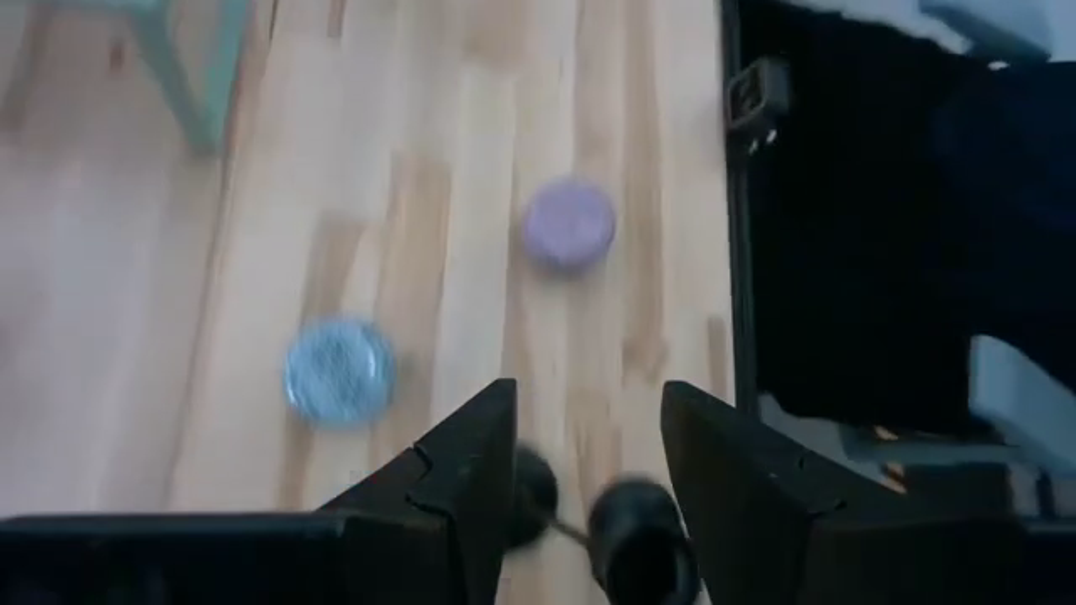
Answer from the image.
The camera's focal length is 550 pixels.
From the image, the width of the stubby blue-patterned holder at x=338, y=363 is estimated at 6.2 cm.
